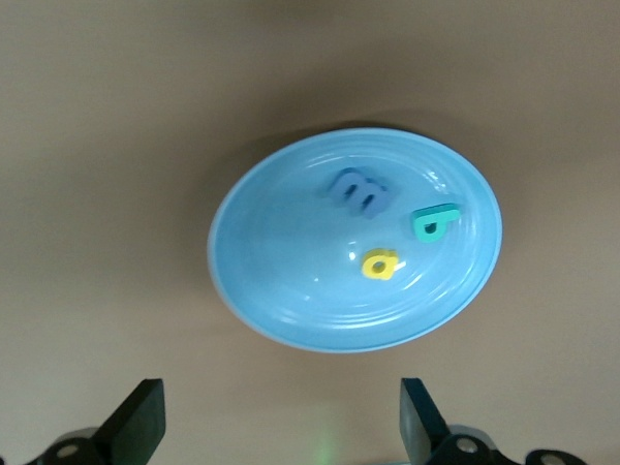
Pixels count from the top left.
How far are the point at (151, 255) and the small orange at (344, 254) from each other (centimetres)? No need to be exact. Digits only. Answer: No small orange in view
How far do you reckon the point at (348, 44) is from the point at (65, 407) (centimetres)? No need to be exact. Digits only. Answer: 46
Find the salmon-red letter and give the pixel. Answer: Not in this picture
